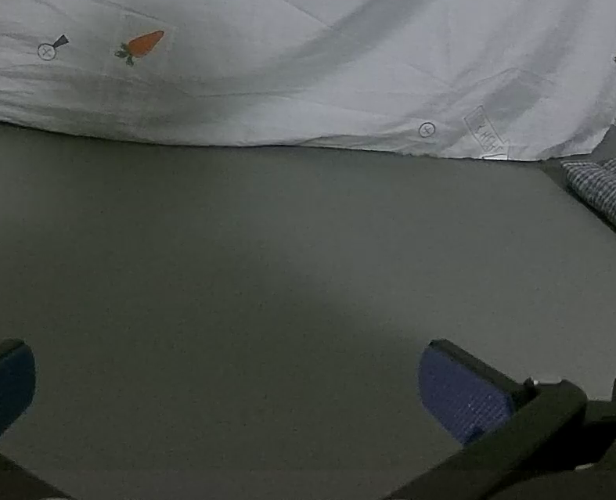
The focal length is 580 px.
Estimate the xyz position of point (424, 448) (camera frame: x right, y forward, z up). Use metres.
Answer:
(0.102, 0.473, -0.171)

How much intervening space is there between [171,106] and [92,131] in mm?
126

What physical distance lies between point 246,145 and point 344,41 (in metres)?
0.209

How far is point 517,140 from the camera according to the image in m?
0.927

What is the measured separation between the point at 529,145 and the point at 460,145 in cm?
13.6

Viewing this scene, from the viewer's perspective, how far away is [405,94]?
2.745 ft

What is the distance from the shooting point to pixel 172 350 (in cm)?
51.4

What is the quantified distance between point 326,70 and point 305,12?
95mm

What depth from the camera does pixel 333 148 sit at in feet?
2.910

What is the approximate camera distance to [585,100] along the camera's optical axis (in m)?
0.912

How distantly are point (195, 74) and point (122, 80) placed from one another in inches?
4.11

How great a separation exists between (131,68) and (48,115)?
0.481ft

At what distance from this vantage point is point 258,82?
796mm

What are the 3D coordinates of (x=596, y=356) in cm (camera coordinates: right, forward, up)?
(32.7, 59.3, -12.7)

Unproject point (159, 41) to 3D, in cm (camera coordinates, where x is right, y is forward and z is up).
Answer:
(-20.1, 74.2, 28.5)

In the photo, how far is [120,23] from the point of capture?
0.721 metres

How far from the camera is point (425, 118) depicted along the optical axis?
0.861 m

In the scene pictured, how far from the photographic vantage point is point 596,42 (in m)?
0.869
